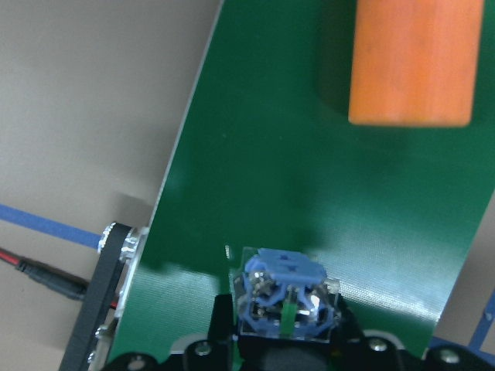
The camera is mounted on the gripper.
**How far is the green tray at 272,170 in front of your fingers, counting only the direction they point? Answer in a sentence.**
In the gripper's forward direction, the gap from the tips to the green tray at 272,170 measures 0.009 metres.

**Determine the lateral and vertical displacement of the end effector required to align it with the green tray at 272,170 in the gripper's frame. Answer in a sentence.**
To center the green tray at 272,170 on the tool axis, the gripper moves 0.002 metres to the left and 0.064 metres up.

